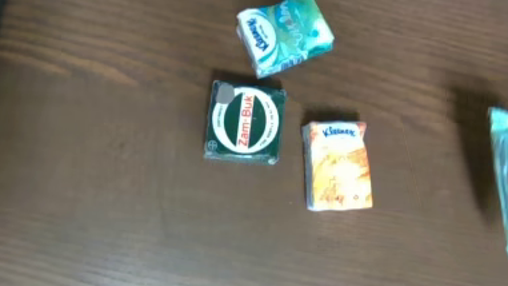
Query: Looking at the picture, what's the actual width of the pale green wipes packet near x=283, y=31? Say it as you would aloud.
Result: seven centimetres
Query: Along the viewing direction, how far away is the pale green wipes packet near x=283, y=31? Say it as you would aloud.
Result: thirty-six centimetres
